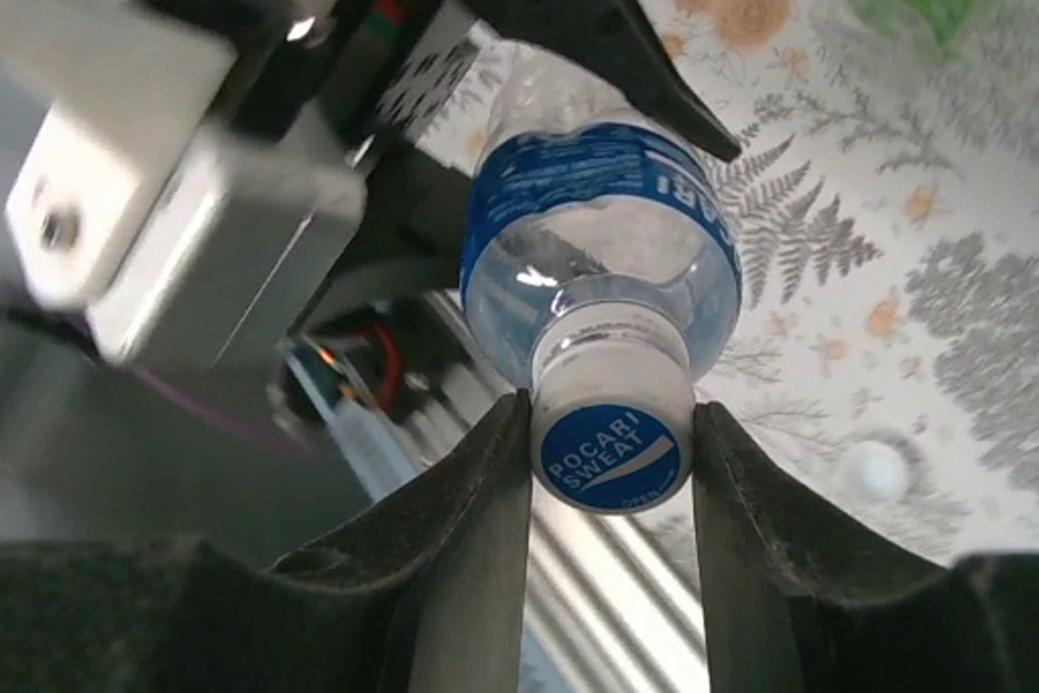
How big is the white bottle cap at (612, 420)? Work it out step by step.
True span ≈ 3.9 cm
Edge pixels: (607, 513), (619, 304)
Apparent span = √((619 - 607)² + (513 - 304)²) = 209 px
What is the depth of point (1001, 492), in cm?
34.7
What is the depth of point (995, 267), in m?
0.37
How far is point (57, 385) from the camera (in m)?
0.77
